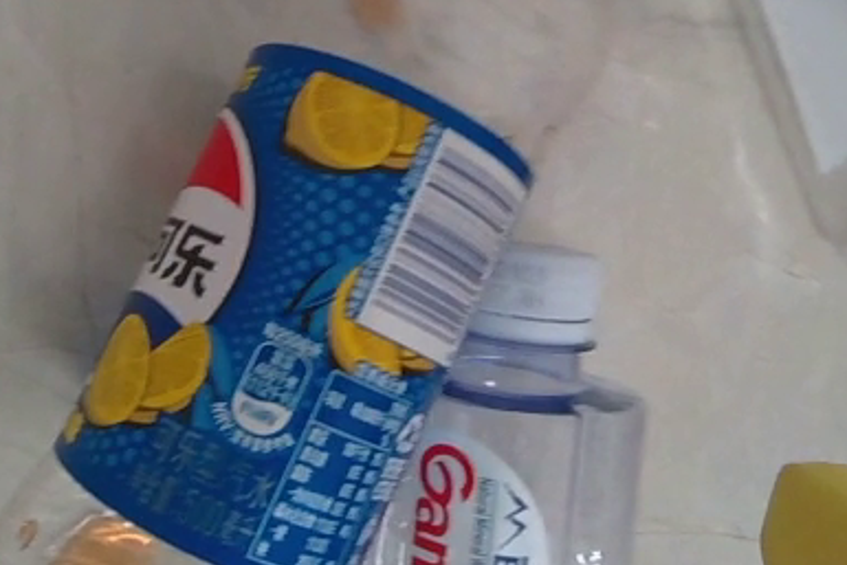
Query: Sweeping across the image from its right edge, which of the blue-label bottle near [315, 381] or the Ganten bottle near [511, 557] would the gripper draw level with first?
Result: the Ganten bottle
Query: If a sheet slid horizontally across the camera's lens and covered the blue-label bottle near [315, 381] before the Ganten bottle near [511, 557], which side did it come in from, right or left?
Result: left
